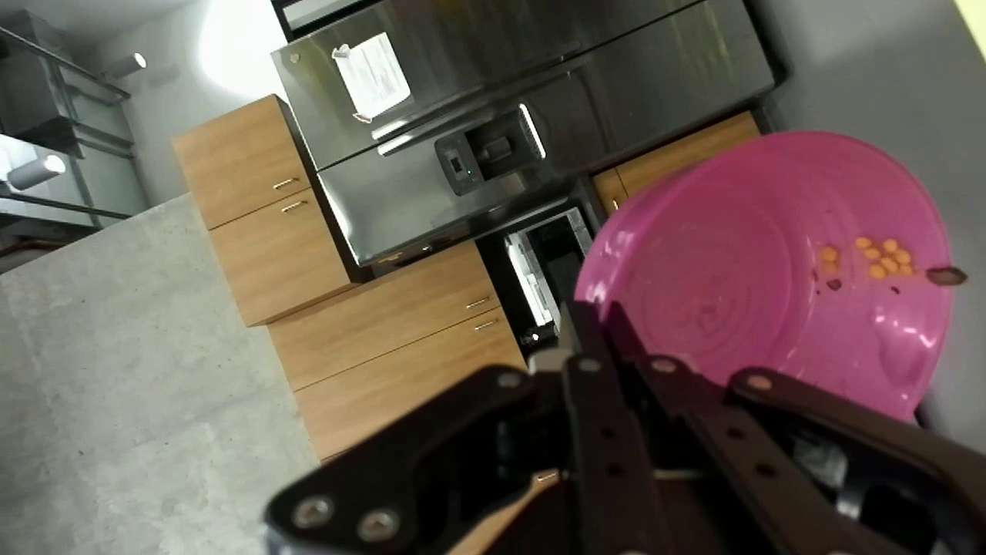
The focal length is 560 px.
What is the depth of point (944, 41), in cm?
142.1
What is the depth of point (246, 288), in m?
2.412
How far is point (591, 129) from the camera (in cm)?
216.1
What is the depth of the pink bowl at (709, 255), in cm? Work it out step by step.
Real size ≈ 11.1 cm
Edge pixels: (614, 214), (951, 308)
Apparent size = √((951 − 614)² + (308 − 214)²) = 350 px
Depth = focal length × real size ÷ apparent size = 560 × 11.1 ÷ 350 = 17.8 cm
